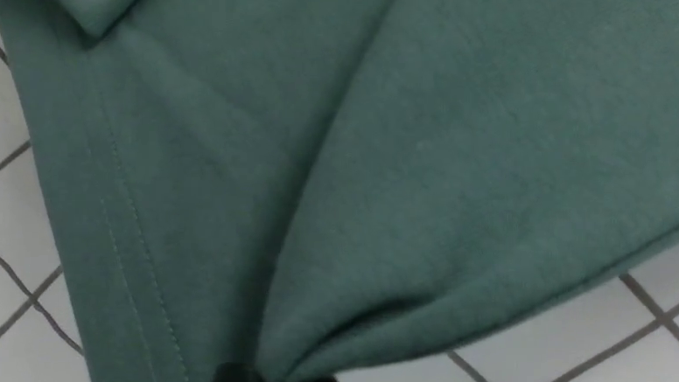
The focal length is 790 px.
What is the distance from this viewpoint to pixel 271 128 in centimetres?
20.7

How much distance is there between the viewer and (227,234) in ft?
0.685

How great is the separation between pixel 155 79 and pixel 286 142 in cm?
4.3

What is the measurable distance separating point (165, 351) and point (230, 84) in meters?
0.075

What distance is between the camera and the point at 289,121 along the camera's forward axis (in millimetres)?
205

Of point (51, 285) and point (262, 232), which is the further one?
point (51, 285)

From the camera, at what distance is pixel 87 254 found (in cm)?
21.2

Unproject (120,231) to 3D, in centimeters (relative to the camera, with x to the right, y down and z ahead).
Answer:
(-6.1, 1.1, 21.5)

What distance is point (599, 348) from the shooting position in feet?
0.697

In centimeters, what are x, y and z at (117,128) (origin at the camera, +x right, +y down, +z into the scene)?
(-6.2, -1.8, 21.6)

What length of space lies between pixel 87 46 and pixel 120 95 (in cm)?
1.6

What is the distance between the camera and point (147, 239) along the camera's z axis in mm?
214

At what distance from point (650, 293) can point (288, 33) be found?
0.370ft

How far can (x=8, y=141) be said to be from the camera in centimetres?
24.8

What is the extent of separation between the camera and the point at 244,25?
0.210m

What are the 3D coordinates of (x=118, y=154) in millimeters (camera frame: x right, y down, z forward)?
(-61, -10, 216)

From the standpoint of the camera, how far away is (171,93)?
215 mm

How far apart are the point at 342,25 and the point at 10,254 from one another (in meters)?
0.134

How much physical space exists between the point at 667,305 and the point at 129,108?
14.9 centimetres

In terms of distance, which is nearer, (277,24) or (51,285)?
(277,24)
